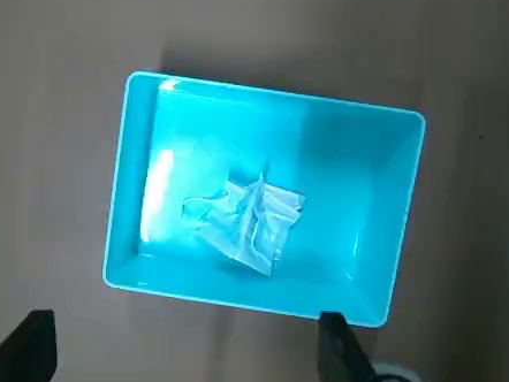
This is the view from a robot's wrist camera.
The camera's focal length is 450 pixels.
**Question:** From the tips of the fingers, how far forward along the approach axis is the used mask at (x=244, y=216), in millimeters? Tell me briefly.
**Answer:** 376mm.

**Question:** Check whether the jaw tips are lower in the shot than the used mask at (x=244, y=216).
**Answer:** Yes.

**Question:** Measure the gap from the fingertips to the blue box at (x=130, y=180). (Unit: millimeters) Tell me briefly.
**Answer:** The fingertips are 395mm from the blue box at (x=130, y=180).

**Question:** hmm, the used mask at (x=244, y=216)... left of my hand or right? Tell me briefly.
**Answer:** Right, that's it.

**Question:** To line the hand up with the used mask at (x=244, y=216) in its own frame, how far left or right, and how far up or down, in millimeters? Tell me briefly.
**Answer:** Shift 39mm to the right and 48mm down.

